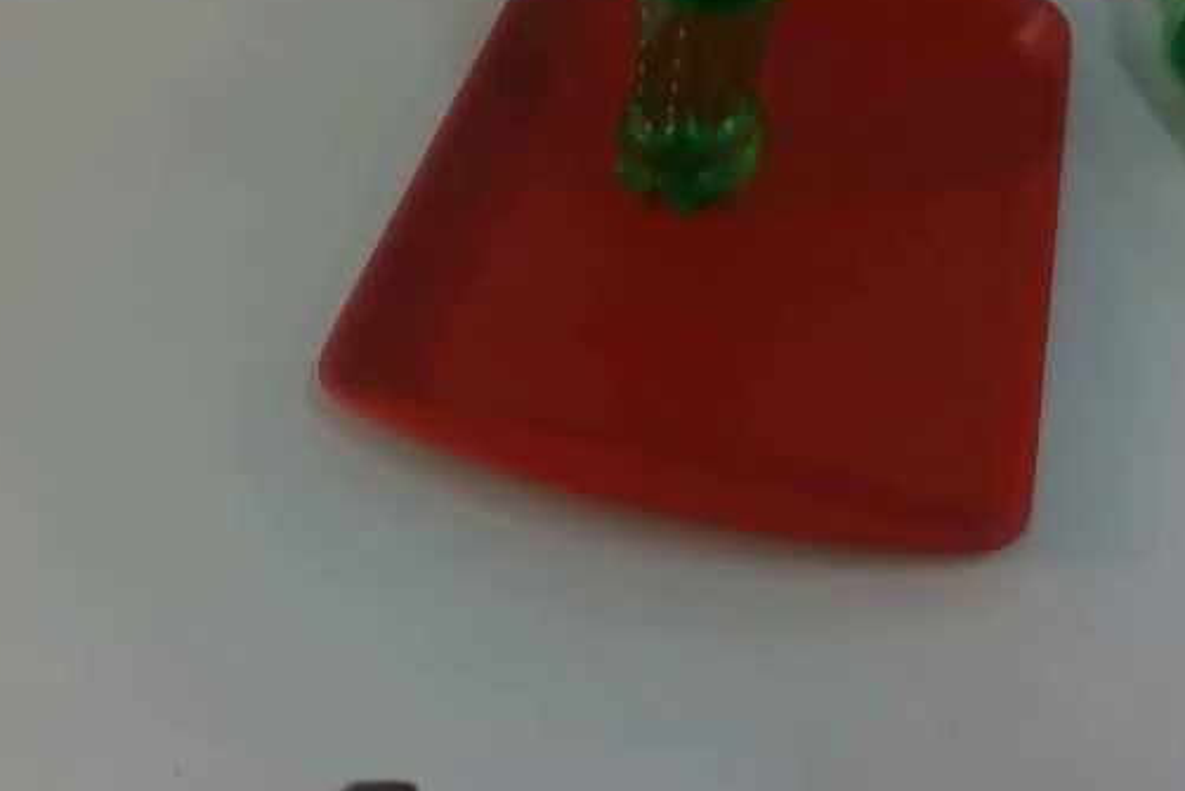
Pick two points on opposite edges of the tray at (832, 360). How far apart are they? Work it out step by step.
Actual size ~ 25.7 cm
Edges: (436, 133), (1052, 279)
Apparent size = sqrt((1052 - 436)**2 + (279 - 133)**2) = 633 px
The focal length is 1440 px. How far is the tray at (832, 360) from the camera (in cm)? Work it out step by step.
Depth = focal length * actual size / apparent size = 1440 * 25.7 / 633 = 58.5 cm
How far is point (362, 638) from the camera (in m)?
0.474
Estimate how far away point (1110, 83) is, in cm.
67.4
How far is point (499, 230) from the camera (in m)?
0.599
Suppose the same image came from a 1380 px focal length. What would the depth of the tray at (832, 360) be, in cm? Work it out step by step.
Depth = focal length * actual size / apparent size = 1380 * 25.7 / 633 = 56.0 cm
